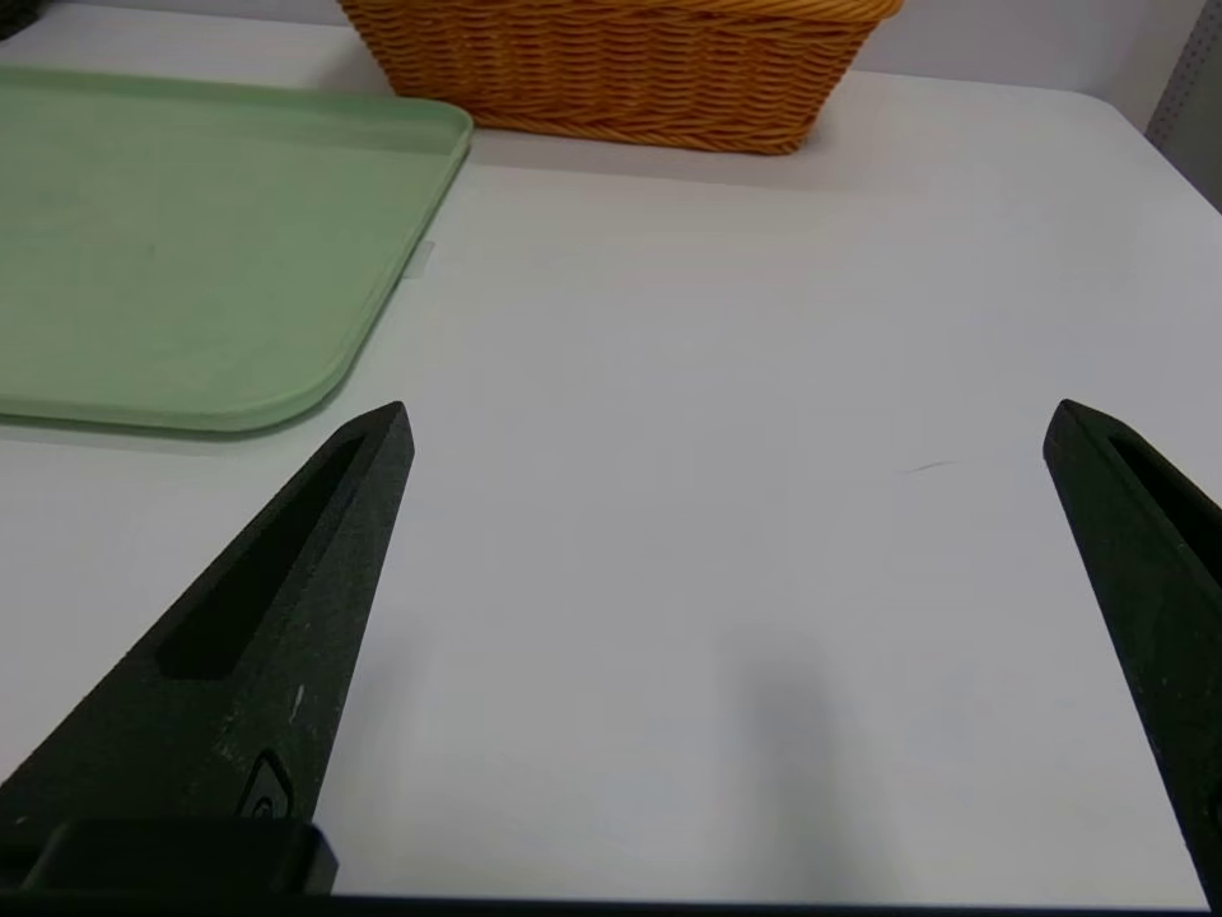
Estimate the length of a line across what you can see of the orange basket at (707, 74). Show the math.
Real span ≈ 23.5 cm
Edge pixels: (388, 77), (840, 77)
Apparent span = 840 − 388 = 452 px
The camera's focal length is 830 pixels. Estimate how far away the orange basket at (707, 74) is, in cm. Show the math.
Distance from the camera = focal length × real span / apparent span = 830 × 23.5 / 452 = 43.2 cm
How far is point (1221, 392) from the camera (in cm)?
31.8
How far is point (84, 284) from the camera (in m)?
0.313
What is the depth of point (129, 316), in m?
0.300
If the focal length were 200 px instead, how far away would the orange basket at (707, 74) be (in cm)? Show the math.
Distance from the camera = focal length × real span / apparent span = 200 × 23.5 / 452 = 10.4 cm
